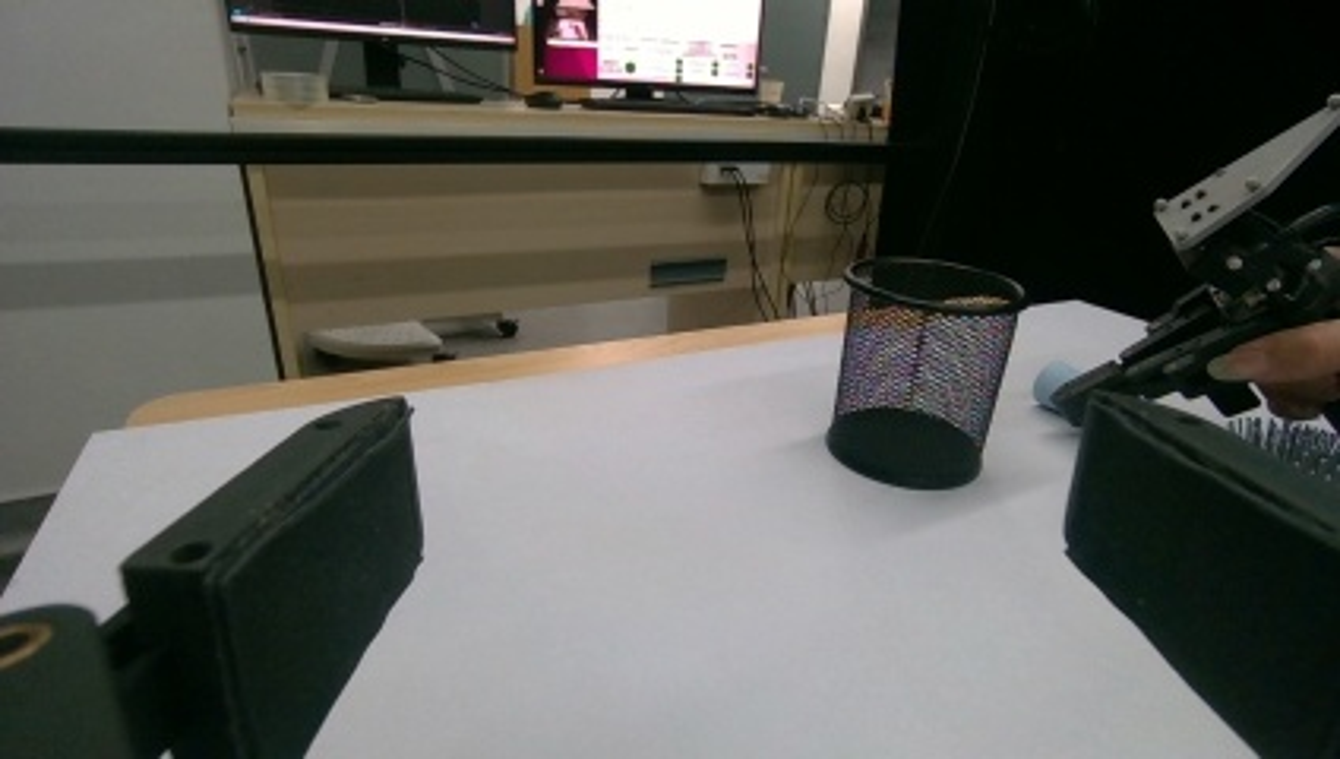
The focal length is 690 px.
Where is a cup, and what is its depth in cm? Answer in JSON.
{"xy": [933, 311], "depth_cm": 30.9}
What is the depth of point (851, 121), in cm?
173.8
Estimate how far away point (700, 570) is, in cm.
28.1
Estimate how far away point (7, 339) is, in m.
1.116
